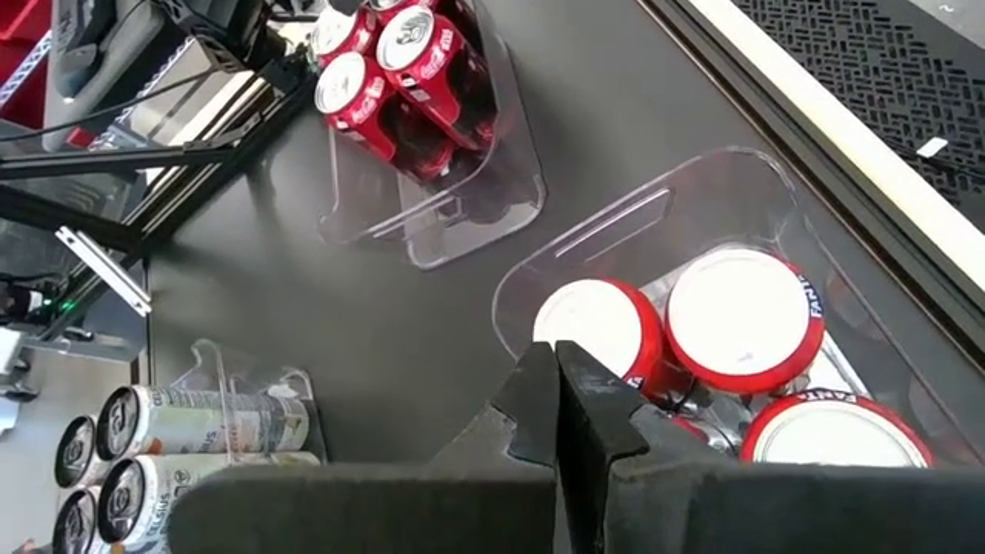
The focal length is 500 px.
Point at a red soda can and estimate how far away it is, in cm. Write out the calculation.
Location: (371, 114)
Opposite edges: (326, 67), (436, 177)
Apparent size = √((436 − 326)² + (177 − 67)²) = 156 px
Physical size ≈ 13.2 cm
Depth = focal length × physical size / apparent size = 500 × 13.2 / 156 = 42.3 cm
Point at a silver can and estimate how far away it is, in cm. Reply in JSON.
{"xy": [80, 467], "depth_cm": 37.5}
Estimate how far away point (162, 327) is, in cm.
68.2
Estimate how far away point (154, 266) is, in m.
0.740
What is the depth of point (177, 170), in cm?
72.6
